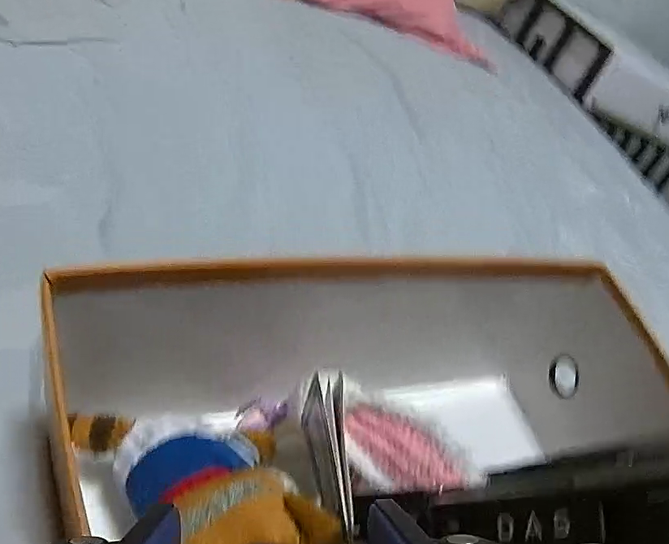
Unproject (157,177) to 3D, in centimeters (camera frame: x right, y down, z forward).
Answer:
(-13.2, -7.4, 44.3)

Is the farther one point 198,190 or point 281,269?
point 198,190

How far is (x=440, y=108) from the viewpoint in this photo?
2.492 ft

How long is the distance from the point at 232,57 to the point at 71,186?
31.5 centimetres

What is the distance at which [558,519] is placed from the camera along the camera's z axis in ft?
0.455

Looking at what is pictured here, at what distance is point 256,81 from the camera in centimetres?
62.1

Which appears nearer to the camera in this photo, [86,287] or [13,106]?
[86,287]

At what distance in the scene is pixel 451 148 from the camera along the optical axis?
0.678m

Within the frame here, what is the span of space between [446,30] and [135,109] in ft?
2.176

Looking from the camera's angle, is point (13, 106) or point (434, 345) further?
point (13, 106)

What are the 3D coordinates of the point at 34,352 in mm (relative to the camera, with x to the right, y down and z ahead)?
(-161, 39, 296)

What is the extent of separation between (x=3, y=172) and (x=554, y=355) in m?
0.398

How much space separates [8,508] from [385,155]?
0.474 metres

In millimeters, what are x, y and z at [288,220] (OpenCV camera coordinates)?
(-34, -39, 461)

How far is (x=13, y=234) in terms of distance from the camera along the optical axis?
1.153 feet

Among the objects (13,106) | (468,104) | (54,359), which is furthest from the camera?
(468,104)

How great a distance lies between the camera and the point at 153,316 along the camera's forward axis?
0.230 meters

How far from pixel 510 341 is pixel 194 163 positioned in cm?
27.7

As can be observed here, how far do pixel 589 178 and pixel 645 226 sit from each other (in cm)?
10.5

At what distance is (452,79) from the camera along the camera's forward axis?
871 mm

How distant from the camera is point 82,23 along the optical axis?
1.990ft

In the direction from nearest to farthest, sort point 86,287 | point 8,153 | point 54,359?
point 54,359, point 86,287, point 8,153

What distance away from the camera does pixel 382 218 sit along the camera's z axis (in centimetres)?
51.4
